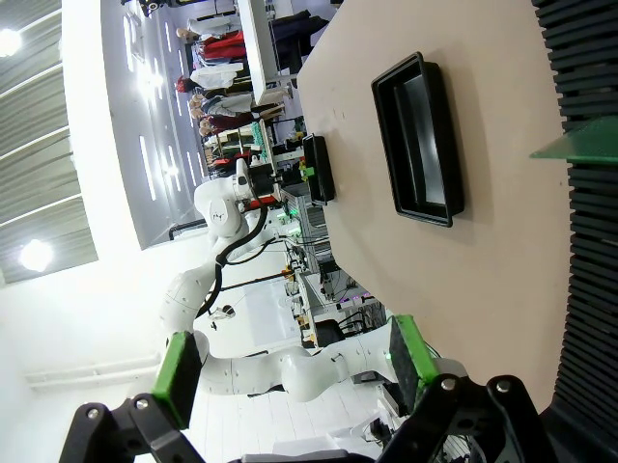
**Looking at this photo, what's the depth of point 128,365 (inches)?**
Its depth is about 159.4 in.

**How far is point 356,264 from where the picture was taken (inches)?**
I'd say 34.2 in.

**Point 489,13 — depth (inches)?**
Roughly 9.1 in.

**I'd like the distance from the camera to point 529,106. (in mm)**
Roughly 228 mm from the viewpoint.

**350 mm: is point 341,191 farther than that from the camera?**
Yes

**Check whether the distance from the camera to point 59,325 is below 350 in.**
Yes

